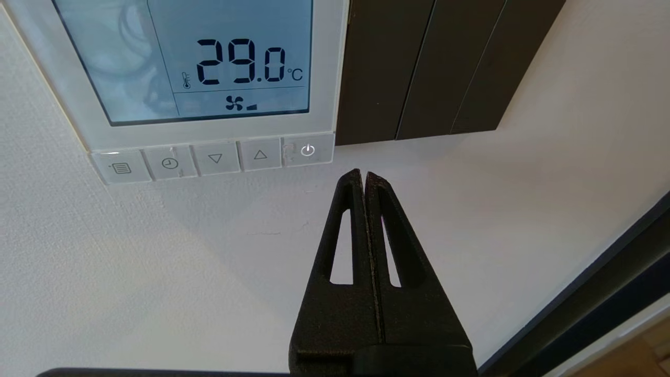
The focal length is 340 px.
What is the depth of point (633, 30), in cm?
16.7
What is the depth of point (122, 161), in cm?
12.2
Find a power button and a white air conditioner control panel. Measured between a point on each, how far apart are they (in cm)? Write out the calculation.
Power button: at (307, 150), depth ≈ 14.0 cm
White air conditioner control panel: at (335, 67), depth ≈ 11.9 cm
Difference across the image ≈ 2.9 cm
Depth difference = 14.0 − 11.9 = 2.1 cm
Distance = √(difference across the image² + depth difference²) = √(2.9² + 2.1²) = 3.6 cm
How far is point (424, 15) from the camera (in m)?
0.117
